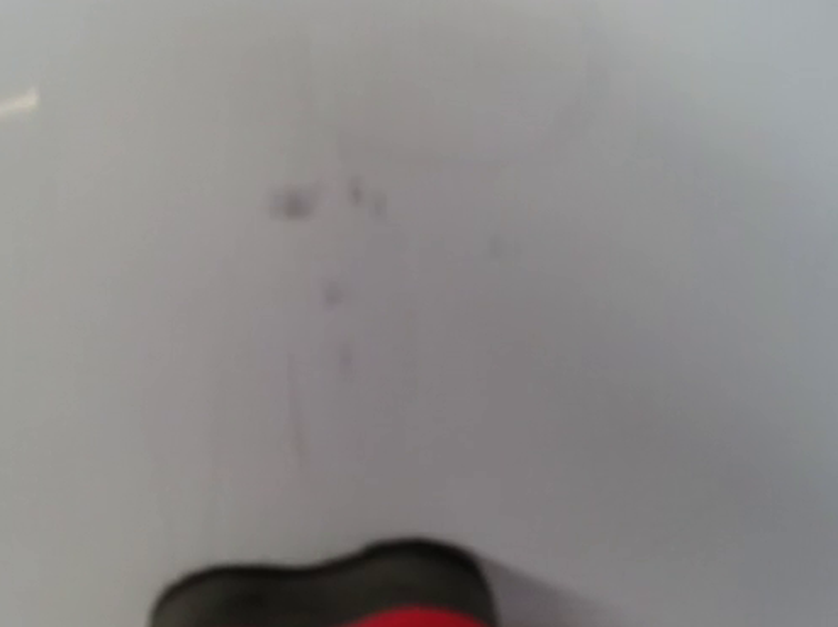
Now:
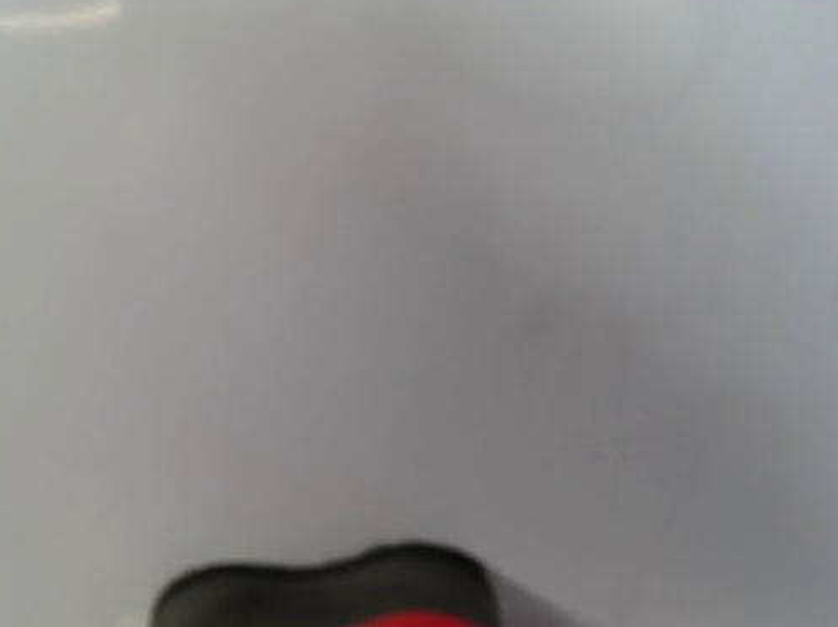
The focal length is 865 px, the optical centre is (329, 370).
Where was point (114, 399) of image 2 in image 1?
out of view
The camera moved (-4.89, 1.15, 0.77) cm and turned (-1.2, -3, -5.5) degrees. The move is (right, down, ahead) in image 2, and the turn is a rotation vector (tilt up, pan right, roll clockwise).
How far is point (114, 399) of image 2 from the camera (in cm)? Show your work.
Same point in image 1: out of view, so can't triangulate
Estimated depth ≈ 8.1 cm
